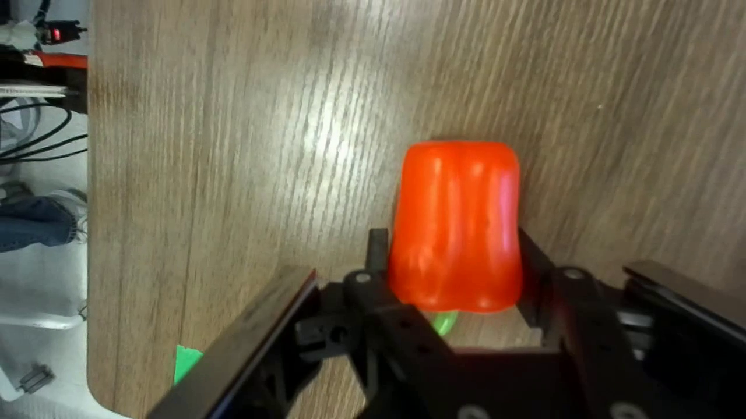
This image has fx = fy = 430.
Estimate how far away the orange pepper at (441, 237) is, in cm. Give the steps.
Real size ≈ 4.2 cm
Endpoints: (392, 238), (518, 236)
Size in pixels = √((518 - 392)² + (238 - 236)²) = 126 px
Depth = focal length × real size / size in pixels = 430 × 4.2 / 126 = 14.3 cm
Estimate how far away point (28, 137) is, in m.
0.997
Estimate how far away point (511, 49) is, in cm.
16.6
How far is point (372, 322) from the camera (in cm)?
10.0
